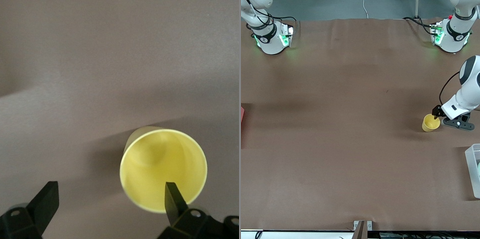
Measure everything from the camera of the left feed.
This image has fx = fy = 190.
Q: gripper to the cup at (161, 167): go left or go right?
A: Right.
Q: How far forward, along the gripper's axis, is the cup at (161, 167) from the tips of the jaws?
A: 2.9 in.
